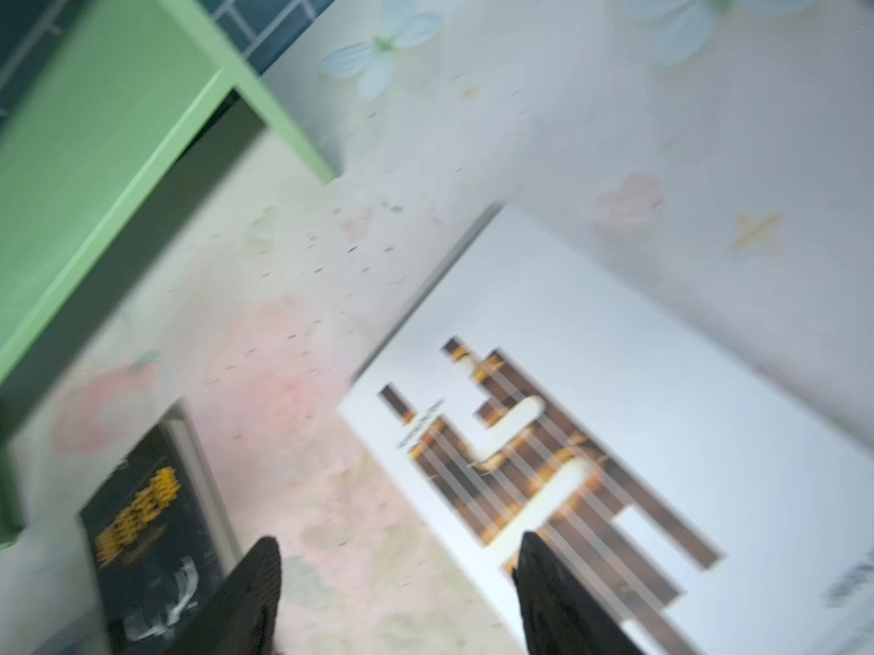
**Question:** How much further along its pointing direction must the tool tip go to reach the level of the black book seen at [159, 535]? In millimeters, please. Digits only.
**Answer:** 153

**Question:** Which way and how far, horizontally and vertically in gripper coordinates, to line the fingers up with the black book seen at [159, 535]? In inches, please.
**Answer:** left 7.8, then down 7.6

